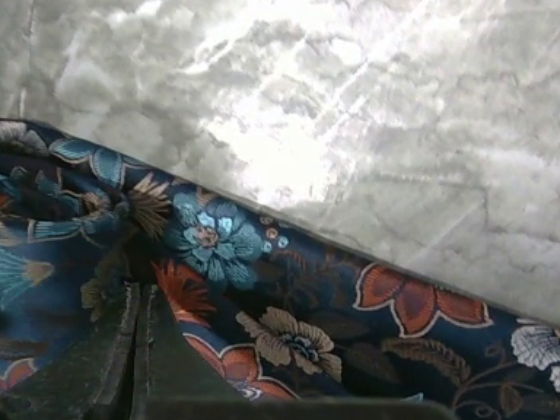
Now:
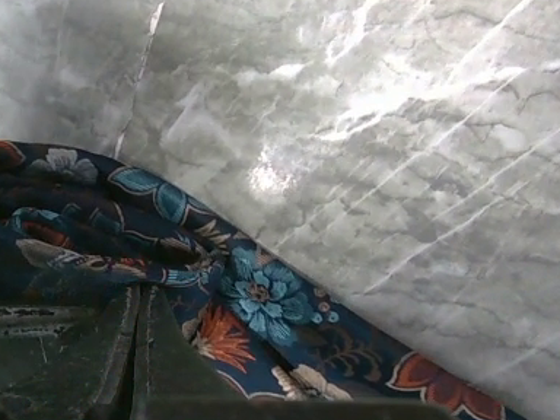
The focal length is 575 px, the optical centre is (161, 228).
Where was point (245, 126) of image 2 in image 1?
[121, 67]
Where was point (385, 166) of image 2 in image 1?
[242, 94]
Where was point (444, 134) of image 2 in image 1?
[288, 55]
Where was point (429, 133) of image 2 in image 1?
[276, 55]
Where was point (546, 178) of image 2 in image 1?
[384, 90]
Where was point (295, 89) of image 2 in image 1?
[158, 25]
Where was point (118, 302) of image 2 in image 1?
on the gripper
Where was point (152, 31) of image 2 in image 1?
out of view
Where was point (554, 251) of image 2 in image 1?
[401, 167]
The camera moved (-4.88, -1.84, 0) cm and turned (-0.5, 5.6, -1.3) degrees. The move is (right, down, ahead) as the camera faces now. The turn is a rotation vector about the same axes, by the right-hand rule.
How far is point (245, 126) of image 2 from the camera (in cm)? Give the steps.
Same point in image 1: (121, 67)
Lens distortion: small
Without the rotation = (121, 67) rotated by (0.5, -5.6, 1.3) degrees = (68, 58)
Parallax in x = 68 - 245 = -177 px
Pixels from centre = 68 - 161 = -93 px
Depth = (focal length * move right - pixels from centre * move ahead) / parallax = (575 * (-4.88) - (-93) * 0) / (-177) = (-2806 - 0) / (-177) = -2806 / (-177) = 15.9 cm
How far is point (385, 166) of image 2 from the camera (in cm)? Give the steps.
Same point in image 1: (242, 94)
Lens distortion: small
Without the rotation = (242, 94) rotated by (0.5, -5.6, 1.3) degrees = (188, 91)
Parallax in x = 188 - 385 = -197 px
Pixels from centre = 188 - 161 = 27 px
Depth = (focal length * move right - pixels from centre * move ahead) / parallax = (575 * (-4.88) - 27 * 0) / (-197) = (-2806 - 0) / (-197) = -2806 / (-197) = 14.2 cm
